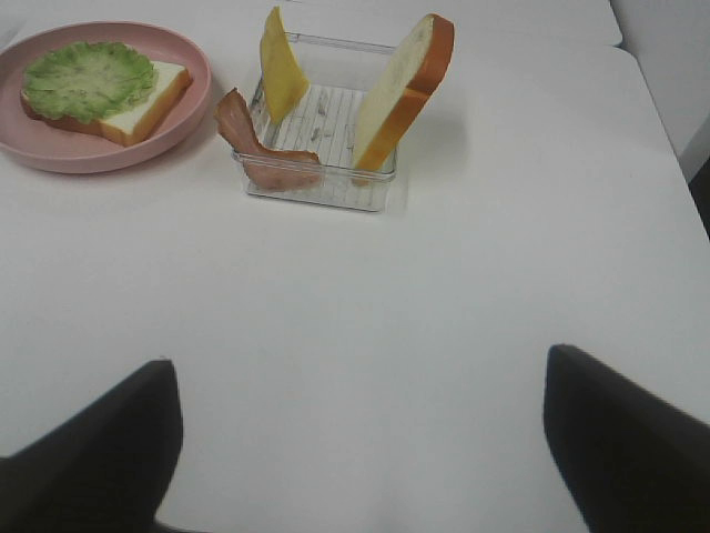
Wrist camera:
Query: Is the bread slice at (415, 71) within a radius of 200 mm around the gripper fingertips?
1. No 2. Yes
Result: 1
